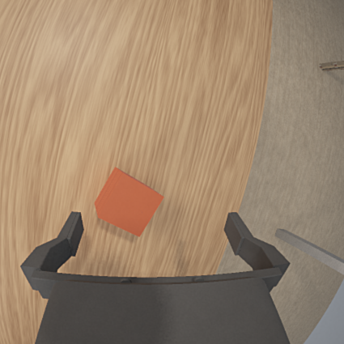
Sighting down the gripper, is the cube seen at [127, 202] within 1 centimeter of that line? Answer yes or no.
no
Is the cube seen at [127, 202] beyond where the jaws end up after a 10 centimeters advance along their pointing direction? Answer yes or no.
no
